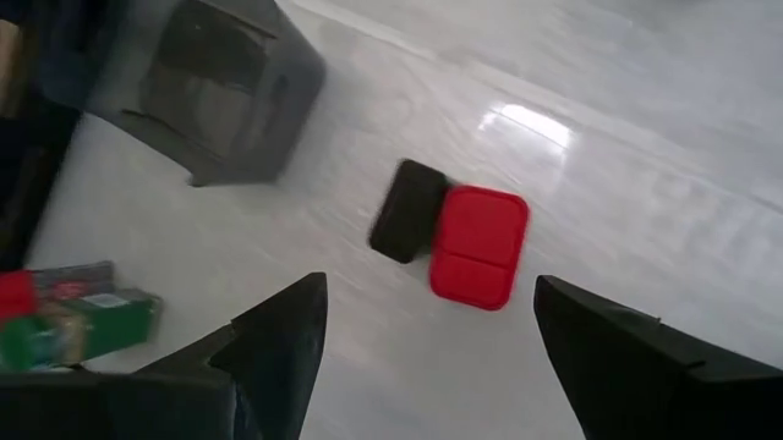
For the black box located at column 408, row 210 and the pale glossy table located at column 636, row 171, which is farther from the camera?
the pale glossy table

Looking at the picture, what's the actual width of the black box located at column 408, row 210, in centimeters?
about 3.3 cm

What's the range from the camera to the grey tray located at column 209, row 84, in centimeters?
about 36.3 cm

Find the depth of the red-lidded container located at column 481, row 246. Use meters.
about 0.221 m

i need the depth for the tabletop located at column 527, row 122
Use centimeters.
about 29.4 cm

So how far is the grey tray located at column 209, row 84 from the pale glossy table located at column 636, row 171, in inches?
about 14.3 in

